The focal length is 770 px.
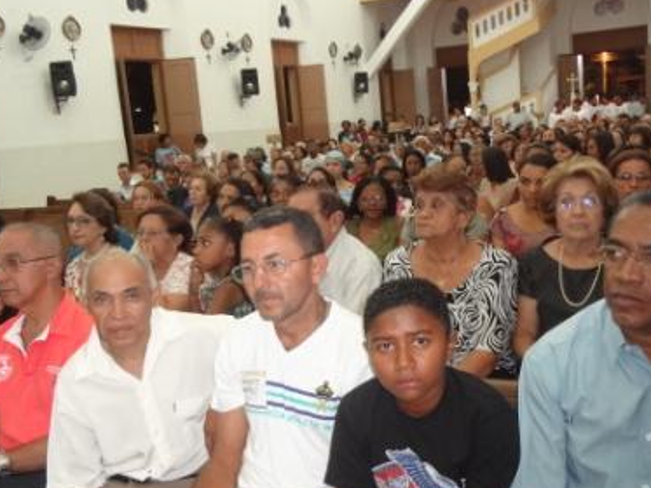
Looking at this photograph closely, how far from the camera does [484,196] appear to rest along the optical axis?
542cm

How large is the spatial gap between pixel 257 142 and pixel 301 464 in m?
12.6

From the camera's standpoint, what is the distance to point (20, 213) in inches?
321

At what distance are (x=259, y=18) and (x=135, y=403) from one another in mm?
13083

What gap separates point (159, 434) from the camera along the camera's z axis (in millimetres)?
2215

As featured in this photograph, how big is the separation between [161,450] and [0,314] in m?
1.36

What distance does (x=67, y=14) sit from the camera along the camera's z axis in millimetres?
10624

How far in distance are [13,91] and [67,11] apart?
1.50m

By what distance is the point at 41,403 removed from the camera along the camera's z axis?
2484 mm

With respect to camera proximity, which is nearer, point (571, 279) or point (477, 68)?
point (571, 279)

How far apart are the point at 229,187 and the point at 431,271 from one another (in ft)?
9.67

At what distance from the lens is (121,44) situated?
12.0m

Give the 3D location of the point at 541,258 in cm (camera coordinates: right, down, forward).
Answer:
(78, 5, 272)

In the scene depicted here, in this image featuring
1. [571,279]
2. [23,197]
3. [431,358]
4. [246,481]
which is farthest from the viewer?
[23,197]

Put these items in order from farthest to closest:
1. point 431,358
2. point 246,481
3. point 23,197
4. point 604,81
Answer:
point 604,81
point 23,197
point 246,481
point 431,358

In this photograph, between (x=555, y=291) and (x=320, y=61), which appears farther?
(x=320, y=61)

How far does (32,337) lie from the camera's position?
2587 mm

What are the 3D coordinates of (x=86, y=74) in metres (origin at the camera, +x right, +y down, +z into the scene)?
(-3.27, -2.32, 10.88)

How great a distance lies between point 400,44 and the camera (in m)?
19.4

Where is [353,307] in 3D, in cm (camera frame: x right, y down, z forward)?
(12, 27, 318)

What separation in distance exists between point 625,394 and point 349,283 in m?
1.86

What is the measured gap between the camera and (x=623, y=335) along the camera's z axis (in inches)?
62.1

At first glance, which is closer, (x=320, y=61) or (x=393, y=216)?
(x=393, y=216)
